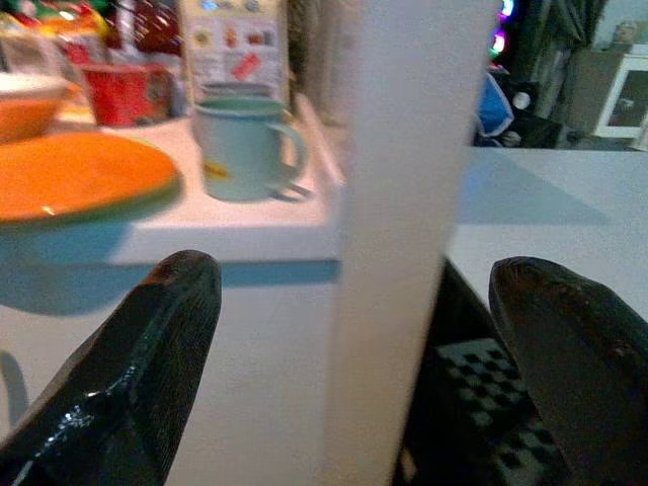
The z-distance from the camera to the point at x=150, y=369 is 6 centimetres.
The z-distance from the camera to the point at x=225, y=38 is 56 centimetres.
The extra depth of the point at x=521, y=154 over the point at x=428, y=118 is 58 centimetres.
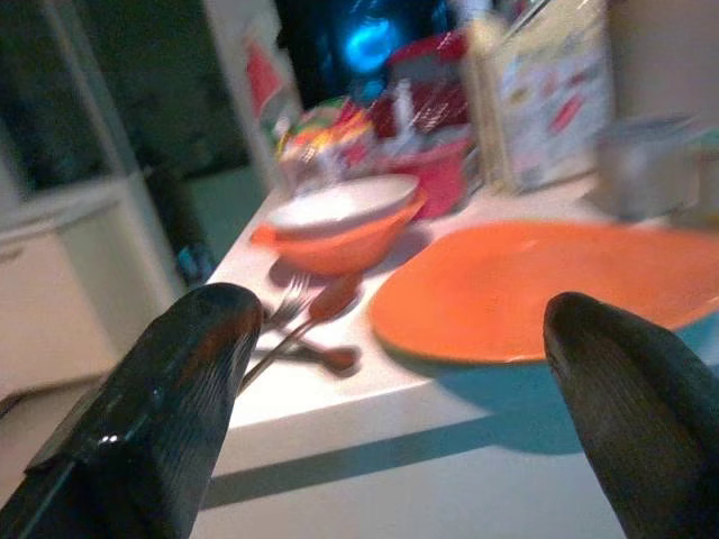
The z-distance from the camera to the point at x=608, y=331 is 8 centimetres.
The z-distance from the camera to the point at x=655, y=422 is 6 centimetres.
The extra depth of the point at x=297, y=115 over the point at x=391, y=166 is 19 centimetres.
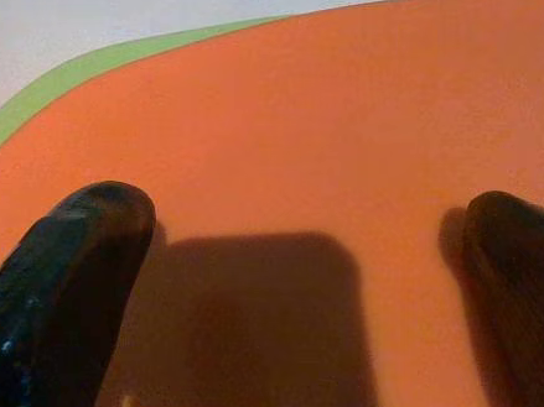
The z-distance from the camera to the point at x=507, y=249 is 8 centimetres.
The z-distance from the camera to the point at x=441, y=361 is 9 centimetres.
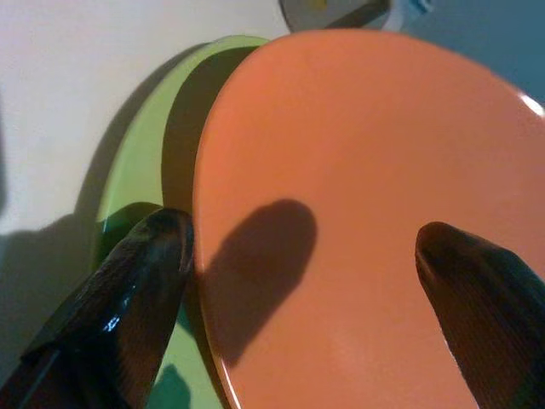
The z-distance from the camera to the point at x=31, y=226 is 9 centimetres.
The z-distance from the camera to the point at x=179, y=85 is 13 centimetres.
